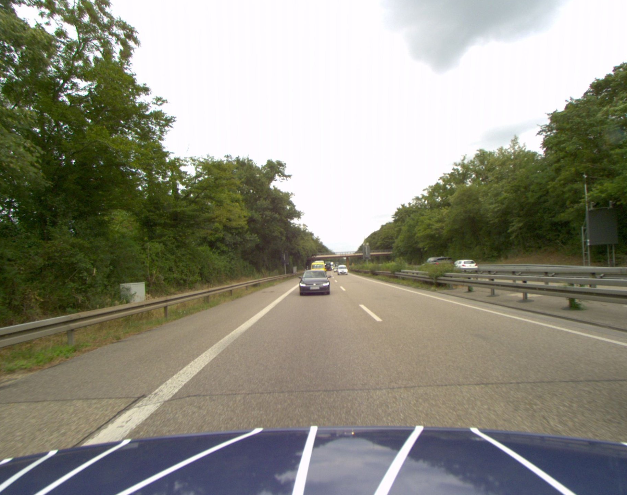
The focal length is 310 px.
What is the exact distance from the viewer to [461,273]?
17490 mm

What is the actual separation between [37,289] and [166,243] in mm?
9465

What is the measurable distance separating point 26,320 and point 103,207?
18.1 feet

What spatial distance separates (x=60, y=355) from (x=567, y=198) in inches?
1678

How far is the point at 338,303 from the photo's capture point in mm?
11012

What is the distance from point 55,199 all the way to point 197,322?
27.0ft

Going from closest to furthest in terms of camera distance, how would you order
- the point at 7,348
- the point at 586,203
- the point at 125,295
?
the point at 7,348 → the point at 125,295 → the point at 586,203

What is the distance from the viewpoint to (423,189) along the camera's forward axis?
259 feet

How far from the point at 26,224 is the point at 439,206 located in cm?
6610

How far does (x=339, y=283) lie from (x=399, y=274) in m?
7.49

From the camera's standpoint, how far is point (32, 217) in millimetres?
13475

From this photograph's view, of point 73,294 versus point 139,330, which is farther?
point 73,294

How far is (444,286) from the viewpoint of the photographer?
635 inches

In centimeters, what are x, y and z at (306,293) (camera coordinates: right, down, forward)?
(-34, 259, 1697)

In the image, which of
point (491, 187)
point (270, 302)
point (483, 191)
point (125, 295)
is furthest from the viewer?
point (491, 187)

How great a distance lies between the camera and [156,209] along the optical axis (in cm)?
1917

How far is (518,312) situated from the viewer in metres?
8.27

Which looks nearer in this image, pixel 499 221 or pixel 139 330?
pixel 139 330

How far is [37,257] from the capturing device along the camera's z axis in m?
9.58

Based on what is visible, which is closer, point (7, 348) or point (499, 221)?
point (7, 348)

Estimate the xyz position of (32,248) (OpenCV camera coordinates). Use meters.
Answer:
(-9.08, 0.07, 10.16)

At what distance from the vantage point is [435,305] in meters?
9.97

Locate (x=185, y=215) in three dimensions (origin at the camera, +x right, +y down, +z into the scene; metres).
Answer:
(-8.07, -1.95, 19.95)
